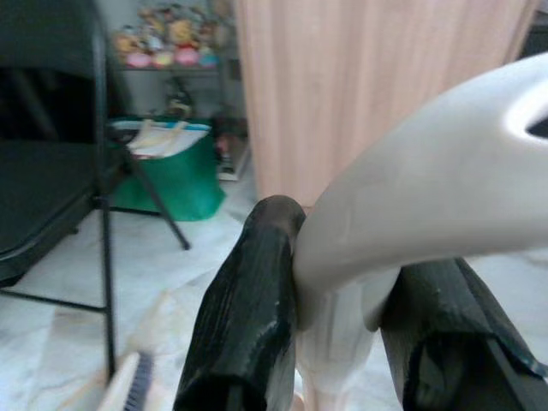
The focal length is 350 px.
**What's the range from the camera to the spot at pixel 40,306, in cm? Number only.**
95.7

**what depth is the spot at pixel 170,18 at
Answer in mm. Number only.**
1218

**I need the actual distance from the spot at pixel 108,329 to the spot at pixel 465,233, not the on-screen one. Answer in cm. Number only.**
81.3

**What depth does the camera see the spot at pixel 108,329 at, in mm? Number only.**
727

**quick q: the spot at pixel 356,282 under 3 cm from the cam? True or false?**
False

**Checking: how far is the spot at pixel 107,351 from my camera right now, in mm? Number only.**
738

